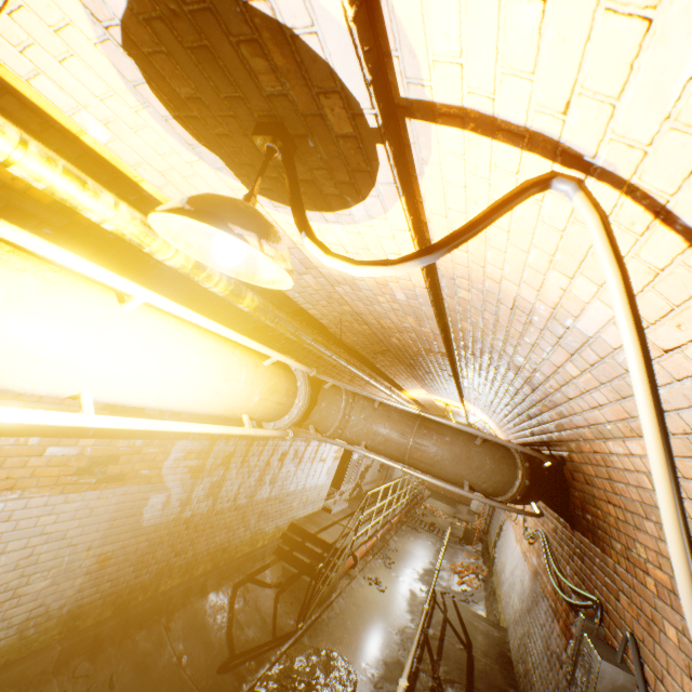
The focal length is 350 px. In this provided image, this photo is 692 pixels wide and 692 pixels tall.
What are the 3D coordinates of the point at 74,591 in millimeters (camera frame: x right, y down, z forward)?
(-2758, 2495, 3510)

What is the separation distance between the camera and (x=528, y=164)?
99cm

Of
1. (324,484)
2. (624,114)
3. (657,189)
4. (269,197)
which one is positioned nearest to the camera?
(624,114)

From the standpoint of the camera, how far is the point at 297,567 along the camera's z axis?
6.96 m

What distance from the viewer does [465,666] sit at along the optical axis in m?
4.91

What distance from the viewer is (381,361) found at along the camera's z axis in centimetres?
580

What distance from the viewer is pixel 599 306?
49.5 inches

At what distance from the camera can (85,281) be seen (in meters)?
1.27

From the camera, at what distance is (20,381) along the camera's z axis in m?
1.10

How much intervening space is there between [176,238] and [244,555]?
665cm

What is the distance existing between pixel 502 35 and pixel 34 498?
13.8 ft

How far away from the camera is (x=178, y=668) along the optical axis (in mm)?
4211

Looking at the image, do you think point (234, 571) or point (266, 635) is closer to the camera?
point (266, 635)

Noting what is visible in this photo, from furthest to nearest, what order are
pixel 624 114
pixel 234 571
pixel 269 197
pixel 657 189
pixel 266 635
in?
pixel 234 571
pixel 266 635
pixel 269 197
pixel 657 189
pixel 624 114

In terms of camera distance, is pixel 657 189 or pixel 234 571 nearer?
pixel 657 189

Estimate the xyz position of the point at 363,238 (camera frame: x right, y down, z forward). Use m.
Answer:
(0.09, -0.55, 1.78)

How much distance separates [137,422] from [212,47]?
4.35 feet

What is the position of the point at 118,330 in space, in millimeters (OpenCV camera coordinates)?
(-852, -59, 1295)

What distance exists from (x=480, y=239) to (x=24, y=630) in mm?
4970

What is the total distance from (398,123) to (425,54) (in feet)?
0.88

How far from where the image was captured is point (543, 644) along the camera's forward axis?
4.27 meters

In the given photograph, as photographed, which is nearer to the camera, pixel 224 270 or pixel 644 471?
pixel 224 270

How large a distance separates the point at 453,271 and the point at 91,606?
4.98 m
